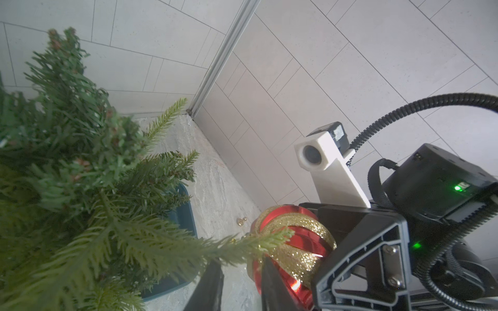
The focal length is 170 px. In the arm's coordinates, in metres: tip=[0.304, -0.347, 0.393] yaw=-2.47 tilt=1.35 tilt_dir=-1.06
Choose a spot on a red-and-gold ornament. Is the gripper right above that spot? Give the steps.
Red-and-gold ornament: pixel (298, 257)
Spot straight below the gripper: (242, 260)
Offset right in the picture ≈ 0.047 m
Offset up in the picture ≈ 0.011 m
Picture right, in the arm's axes = (cos(yaw), sin(yaw)) = (cos(-2.47), sin(-2.47)) = (-0.783, -0.622)
Picture up, in the arm's axes = (-sin(yaw), cos(yaw)) = (0.622, -0.783)
Move = offset right × picture right + offset up × picture up = 0.047 × (-0.783, -0.622) + 0.011 × (0.622, -0.783) = (-0.030, -0.038) m
Target = tip + move = (0.304, -0.347) + (-0.030, -0.038) = (0.274, -0.385) m
Length of the move = √((-0.030)² + (-0.038)²) = 0.048 m
Lined up (within 0.02 m)? 0.048 ≥ 0.02, so no
